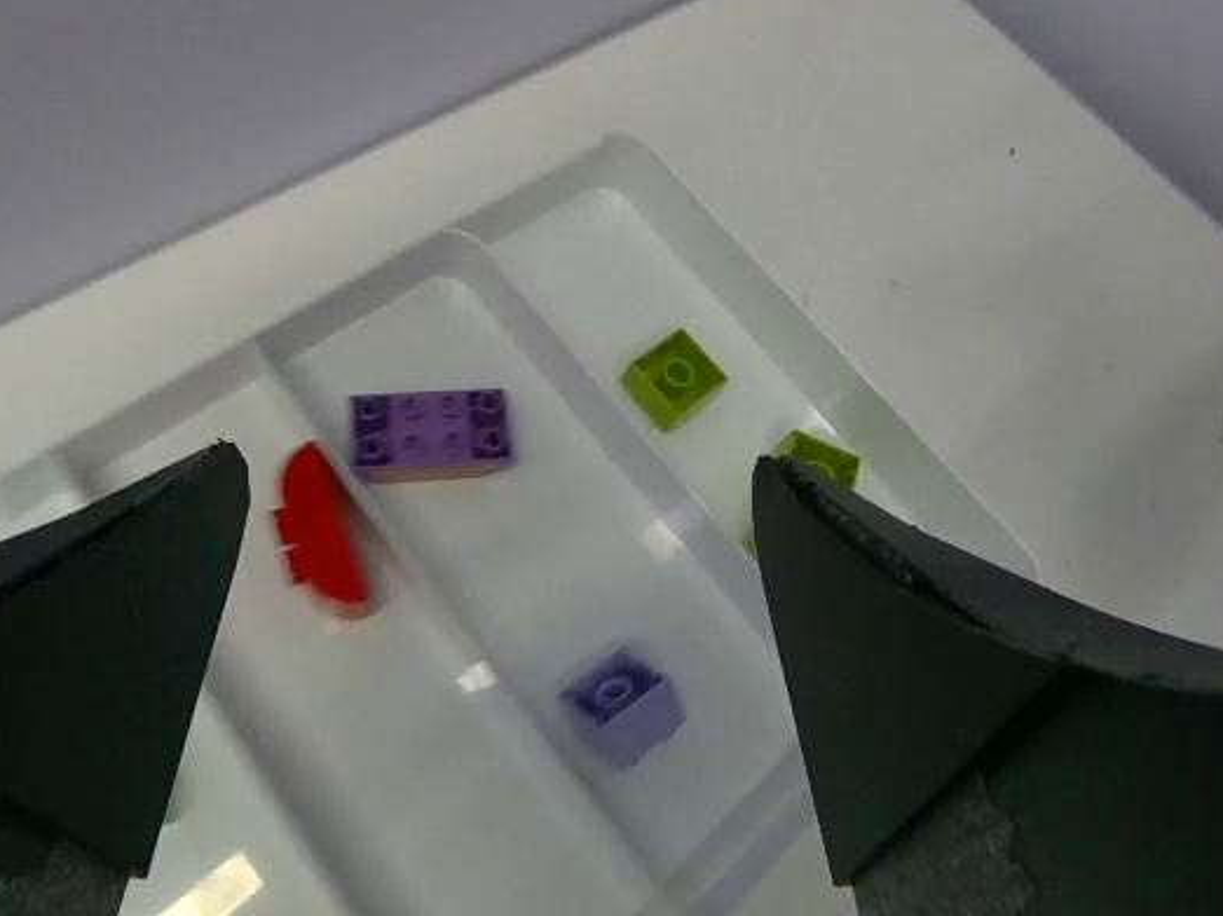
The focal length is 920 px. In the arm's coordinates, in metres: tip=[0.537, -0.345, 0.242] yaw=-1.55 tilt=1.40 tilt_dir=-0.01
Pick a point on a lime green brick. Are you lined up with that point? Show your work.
Lime green brick: pixel (673, 376)
Going straight down, the gripper lands at: (421, 698)
Gap right in the image ≈ 0.101 m
Gap up in the image ≈ 0.140 m
Image right, in the arm's axes = (cos(yaw), sin(yaw)) = (cos(-1.55), sin(-1.55)) = (0.021, -1.000)
Image up, in the arm's axes = (-sin(yaw), cos(yaw)) = (1.000, 0.021)
Move = gap right × image right + gap up × image up = 0.101 × (0.021, -1.000) + 0.140 × (1.000, 0.021) = (0.142, -0.098) m
Target = tip + move = (0.537, -0.345) + (0.142, -0.098) = (0.679, -0.443) m
Length of the move = √(0.142² + (-0.098)²) = 0.173 m
Lined up (within 0.02 m)? 0.173 ≥ 0.02, so no
